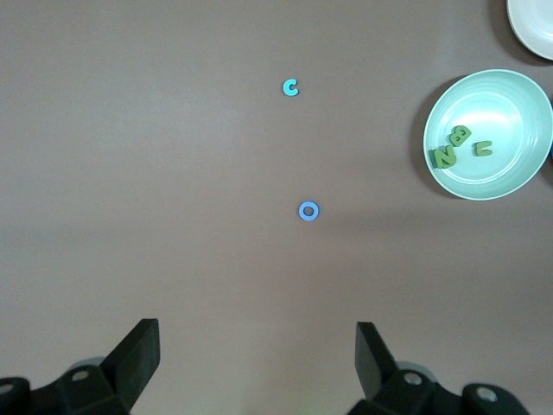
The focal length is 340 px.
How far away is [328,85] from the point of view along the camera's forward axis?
529 millimetres

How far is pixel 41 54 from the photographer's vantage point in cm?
53.1

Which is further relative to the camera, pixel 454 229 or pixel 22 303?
pixel 22 303

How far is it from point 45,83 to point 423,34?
0.606 metres

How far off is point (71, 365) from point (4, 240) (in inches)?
10.66

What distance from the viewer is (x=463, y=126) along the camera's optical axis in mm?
527

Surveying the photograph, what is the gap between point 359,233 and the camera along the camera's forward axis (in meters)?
0.580

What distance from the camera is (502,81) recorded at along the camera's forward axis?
50.3 cm

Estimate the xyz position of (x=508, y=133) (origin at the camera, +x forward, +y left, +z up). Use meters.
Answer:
(0.531, -0.367, 0.124)

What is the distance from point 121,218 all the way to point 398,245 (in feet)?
1.603

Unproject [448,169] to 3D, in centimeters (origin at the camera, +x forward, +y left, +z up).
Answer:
(54.2, -27.5, 6.7)

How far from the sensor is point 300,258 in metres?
0.593

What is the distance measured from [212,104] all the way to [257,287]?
32.6cm

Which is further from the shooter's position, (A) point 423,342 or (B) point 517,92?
(A) point 423,342

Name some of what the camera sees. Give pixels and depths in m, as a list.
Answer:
- empty beige plate (530, 27): 0.495 m
- pale green plate (510, 173): 0.538 m

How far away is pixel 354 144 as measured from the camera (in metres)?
0.548

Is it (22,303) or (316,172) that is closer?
(316,172)

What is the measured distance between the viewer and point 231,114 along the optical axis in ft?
1.782
